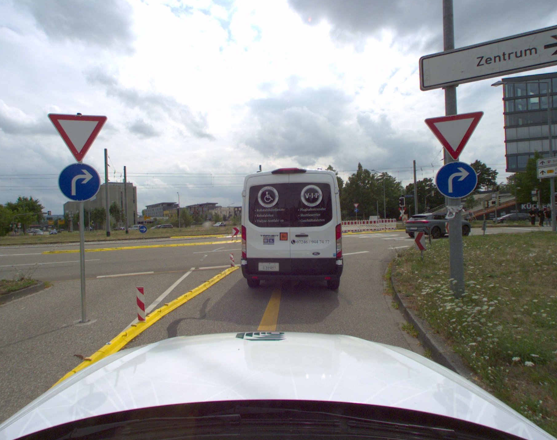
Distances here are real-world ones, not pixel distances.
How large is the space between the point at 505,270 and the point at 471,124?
12.9ft

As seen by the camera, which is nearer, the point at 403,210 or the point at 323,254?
the point at 323,254

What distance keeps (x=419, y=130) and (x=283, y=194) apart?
2.51 metres

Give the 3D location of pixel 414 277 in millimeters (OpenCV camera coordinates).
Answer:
(2889, 1227, 6621)

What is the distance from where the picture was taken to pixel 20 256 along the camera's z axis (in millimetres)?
13975

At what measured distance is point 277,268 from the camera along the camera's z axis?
5535mm

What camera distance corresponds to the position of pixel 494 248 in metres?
11.7

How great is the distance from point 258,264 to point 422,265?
468 cm

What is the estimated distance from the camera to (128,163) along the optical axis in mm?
4726

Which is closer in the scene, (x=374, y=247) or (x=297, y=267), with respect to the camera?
(x=297, y=267)

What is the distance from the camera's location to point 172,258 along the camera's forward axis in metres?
11.6

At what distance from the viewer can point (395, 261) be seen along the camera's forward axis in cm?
875

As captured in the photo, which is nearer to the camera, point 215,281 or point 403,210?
point 215,281

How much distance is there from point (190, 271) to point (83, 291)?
287cm

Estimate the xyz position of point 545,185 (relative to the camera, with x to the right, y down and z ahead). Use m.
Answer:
(41.77, -5.35, 50.27)

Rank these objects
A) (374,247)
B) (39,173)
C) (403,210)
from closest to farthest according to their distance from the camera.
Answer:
(39,173)
(374,247)
(403,210)

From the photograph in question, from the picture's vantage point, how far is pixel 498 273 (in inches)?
266

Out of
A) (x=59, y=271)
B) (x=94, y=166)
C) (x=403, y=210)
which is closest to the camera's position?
(x=94, y=166)

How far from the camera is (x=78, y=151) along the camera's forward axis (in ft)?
14.5

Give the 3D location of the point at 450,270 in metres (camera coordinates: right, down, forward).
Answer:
(3.93, 1.16, 7.22)

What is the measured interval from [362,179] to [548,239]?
4583cm

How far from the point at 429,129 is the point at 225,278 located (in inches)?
218

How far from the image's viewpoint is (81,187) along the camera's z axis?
4.40 meters
